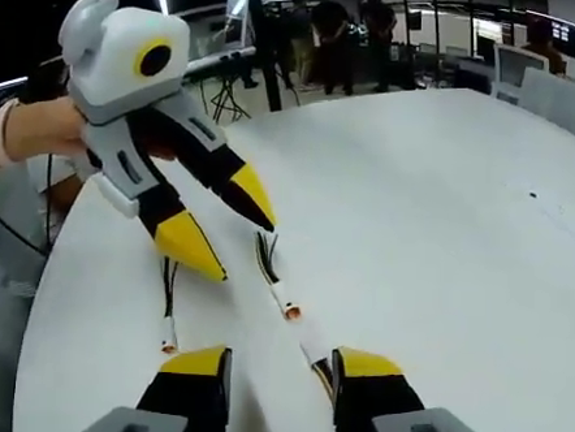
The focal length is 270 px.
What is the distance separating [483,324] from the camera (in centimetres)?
13.9

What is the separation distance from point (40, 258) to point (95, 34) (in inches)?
12.06

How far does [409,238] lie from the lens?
21.6 cm

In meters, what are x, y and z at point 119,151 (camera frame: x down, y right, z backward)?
(-0.042, -0.106, -0.147)

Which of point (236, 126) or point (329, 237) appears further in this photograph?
point (236, 126)

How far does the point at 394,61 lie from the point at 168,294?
4602 millimetres

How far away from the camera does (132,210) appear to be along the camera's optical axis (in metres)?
0.142

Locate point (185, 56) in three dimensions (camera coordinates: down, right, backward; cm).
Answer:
(-10.7, -6.6, -15.1)

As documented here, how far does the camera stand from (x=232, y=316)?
6.92 inches

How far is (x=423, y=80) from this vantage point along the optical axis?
3609mm

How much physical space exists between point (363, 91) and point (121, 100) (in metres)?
4.098

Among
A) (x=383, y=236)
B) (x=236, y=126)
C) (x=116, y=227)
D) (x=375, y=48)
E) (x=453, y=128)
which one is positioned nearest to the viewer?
(x=383, y=236)

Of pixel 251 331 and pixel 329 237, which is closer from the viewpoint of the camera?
pixel 251 331

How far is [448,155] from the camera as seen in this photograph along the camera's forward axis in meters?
0.337

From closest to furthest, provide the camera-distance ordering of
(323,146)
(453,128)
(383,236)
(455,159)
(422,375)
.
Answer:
(422,375), (383,236), (455,159), (323,146), (453,128)

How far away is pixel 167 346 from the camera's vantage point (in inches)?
6.08

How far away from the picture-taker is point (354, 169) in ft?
1.060

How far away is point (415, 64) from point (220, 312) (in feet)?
15.421

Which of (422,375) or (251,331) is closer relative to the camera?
(422,375)

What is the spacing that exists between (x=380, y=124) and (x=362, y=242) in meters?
0.319

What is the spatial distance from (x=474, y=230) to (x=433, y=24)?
4.587 meters

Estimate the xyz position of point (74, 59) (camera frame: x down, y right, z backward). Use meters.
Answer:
(-0.098, -0.125, -0.107)

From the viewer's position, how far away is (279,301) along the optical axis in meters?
0.177
